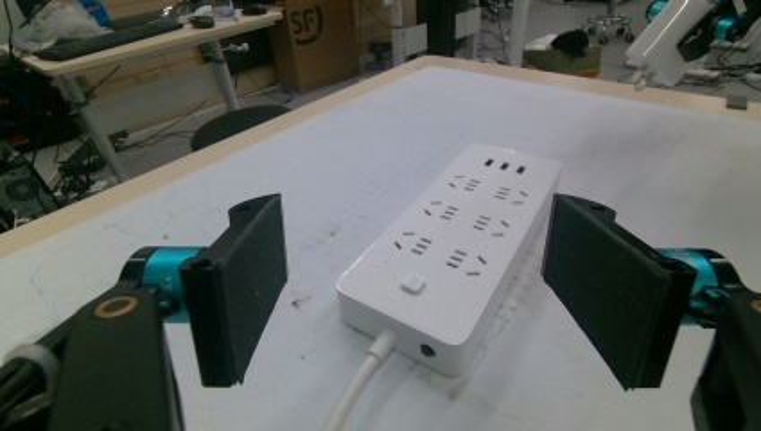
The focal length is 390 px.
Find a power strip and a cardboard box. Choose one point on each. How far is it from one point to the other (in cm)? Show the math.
Power strip: at (424, 284), depth ≈ 23.3 cm
Cardboard box: at (313, 36), depth ≈ 255.4 cm
Gap across the image ≈ 130.4 cm
Depth gap = 255.4 − 23.3 = 232.1 cm
Straight-line distance = √(gap across the image² + depth gap²) = √(130.4² + 232.1²) = 266.2 cm
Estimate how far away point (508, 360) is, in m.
0.223
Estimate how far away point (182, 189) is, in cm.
40.7
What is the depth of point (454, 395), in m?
0.209
